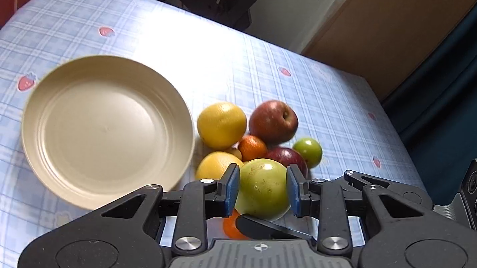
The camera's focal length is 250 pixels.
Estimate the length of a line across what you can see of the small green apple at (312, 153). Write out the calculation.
True size ≈ 4.5 cm
Edge pixels: (300, 138), (319, 163)
Size in pixels = √((319 - 300)² + (163 - 138)²) = 31 px
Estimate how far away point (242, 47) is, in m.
0.48
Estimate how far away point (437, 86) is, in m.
0.63
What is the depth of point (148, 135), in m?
0.26
